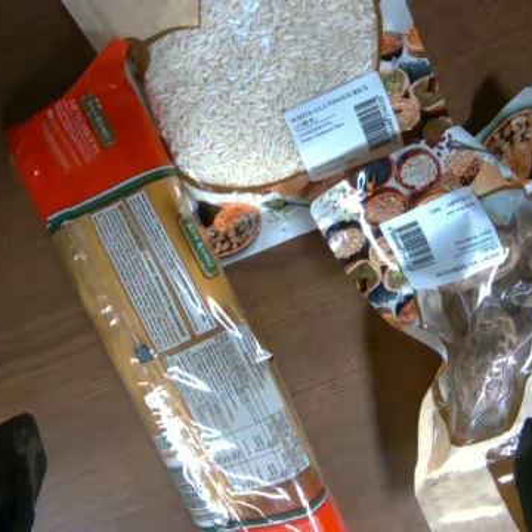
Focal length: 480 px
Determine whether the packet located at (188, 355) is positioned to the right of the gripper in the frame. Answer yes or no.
No
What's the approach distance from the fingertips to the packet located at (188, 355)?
Approx. 4.9 in.
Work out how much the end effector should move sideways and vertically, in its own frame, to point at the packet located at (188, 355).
Left 1.8 in and down 2.6 in.
